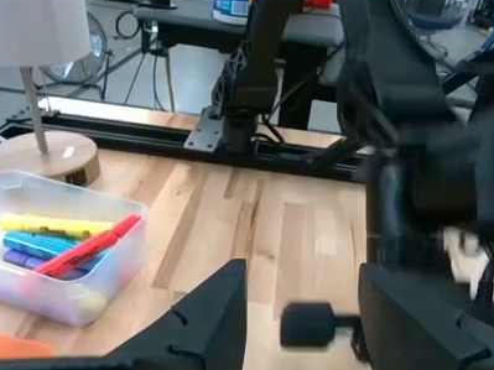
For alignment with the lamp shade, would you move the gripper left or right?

left

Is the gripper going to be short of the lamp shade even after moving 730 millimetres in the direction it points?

no

